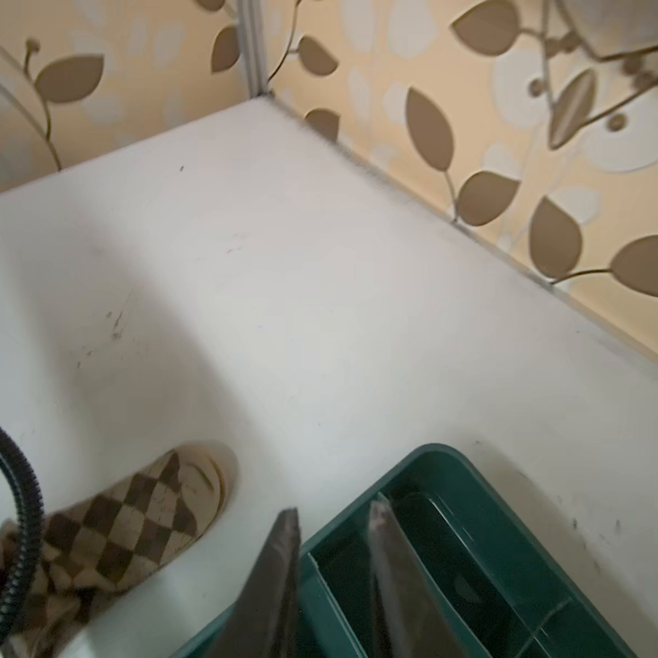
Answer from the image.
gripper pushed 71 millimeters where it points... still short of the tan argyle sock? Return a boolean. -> True
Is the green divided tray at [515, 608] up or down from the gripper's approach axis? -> down
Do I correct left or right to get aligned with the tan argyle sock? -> left
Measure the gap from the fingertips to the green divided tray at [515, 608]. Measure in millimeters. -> 274
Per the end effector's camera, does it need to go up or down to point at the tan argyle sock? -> down
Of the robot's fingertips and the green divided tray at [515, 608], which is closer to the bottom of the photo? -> The green divided tray at [515, 608]
